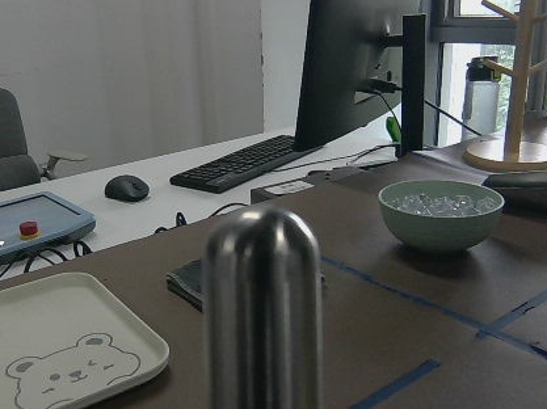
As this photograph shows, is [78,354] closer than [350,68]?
Yes

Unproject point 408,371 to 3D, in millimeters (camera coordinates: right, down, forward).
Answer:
(106, 133, 493)

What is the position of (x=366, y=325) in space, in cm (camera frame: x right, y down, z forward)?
(8.4, 11.0, 56.0)

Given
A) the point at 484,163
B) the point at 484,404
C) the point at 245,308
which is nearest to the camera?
the point at 245,308

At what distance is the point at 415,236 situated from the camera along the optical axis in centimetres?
68.6

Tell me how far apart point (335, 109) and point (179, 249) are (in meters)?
0.453

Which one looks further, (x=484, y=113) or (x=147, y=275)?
(x=484, y=113)

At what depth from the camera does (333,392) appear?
46.9 centimetres

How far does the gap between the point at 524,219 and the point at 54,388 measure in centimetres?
60.6

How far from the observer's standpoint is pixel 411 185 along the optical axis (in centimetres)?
77.0

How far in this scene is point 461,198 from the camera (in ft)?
2.451

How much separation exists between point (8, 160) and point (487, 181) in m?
1.712

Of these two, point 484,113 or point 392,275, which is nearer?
point 392,275

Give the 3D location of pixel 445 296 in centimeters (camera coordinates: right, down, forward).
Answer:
(16.6, 9.0, 61.0)

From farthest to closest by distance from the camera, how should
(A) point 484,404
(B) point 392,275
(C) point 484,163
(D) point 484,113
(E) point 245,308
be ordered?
1. (D) point 484,113
2. (C) point 484,163
3. (B) point 392,275
4. (A) point 484,404
5. (E) point 245,308

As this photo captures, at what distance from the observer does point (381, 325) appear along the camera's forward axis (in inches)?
22.04

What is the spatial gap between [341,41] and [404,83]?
0.198 meters

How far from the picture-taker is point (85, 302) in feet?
1.990

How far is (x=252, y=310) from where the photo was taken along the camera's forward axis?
101 mm

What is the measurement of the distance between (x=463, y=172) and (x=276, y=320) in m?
0.950

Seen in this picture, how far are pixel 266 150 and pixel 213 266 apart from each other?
4.620 ft

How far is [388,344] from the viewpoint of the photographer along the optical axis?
53.2 cm

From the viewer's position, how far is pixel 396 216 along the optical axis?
690 millimetres
